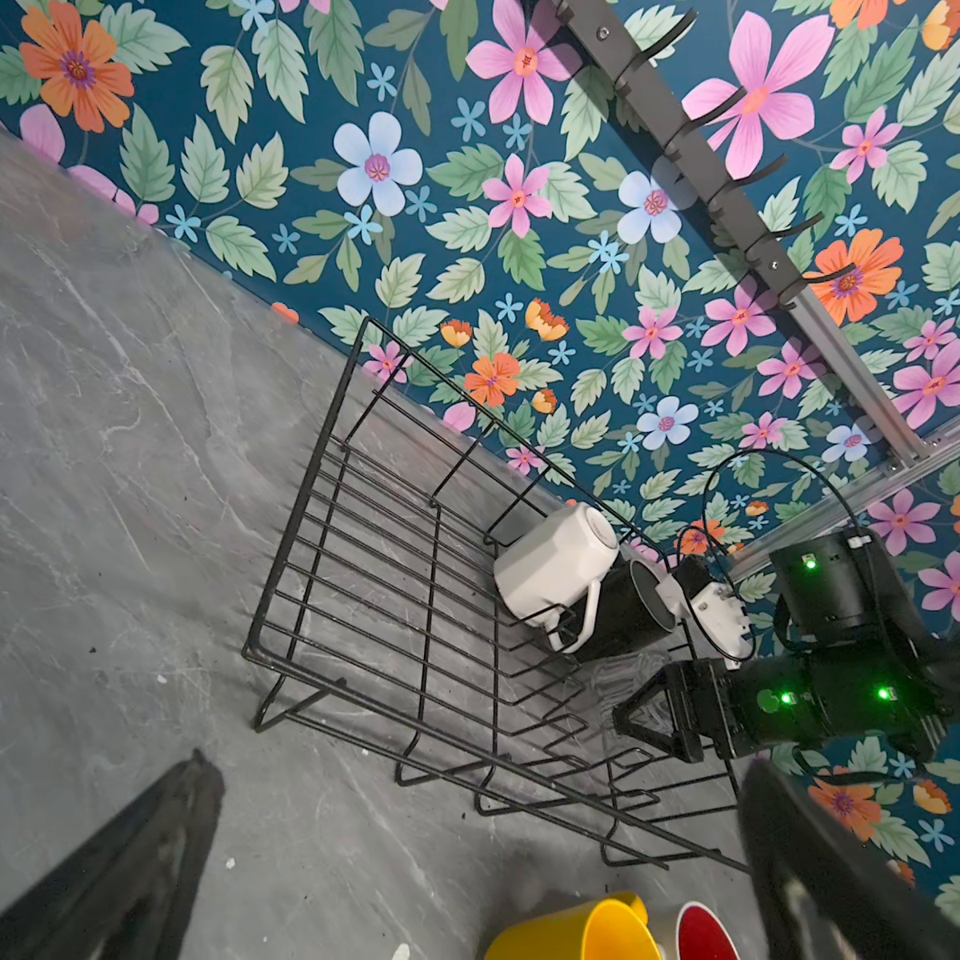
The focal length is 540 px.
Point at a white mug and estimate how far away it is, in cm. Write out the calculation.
Pixel: (554, 565)
Opposite edges: (526, 533), (597, 604)
Size in pixels = sqrt((597 - 526)^2 + (604 - 533)^2) = 100 px
Actual size: about 9.3 cm
Depth = focal length * actual size / size in pixels = 540 * 9.3 / 100 = 50.2 cm
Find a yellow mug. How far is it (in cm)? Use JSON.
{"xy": [581, 931], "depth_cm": 30.6}
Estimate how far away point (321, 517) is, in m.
0.48
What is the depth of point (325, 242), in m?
0.59
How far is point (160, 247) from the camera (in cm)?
53.3
